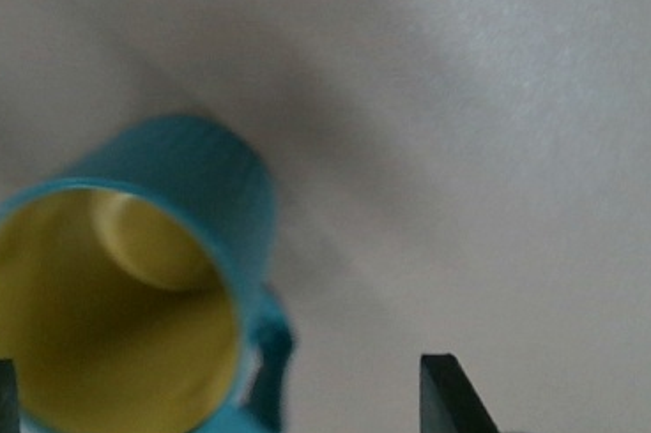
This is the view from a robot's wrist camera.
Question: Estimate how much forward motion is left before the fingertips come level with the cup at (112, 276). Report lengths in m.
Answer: 0.103 m.

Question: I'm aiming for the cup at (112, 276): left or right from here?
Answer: Left.

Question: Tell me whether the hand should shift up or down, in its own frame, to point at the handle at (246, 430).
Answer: Down.

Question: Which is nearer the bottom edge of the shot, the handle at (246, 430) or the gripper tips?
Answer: The handle at (246, 430).

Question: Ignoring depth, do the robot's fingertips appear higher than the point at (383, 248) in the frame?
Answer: No.

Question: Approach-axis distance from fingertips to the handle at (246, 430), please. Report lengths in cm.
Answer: 5.3 cm.

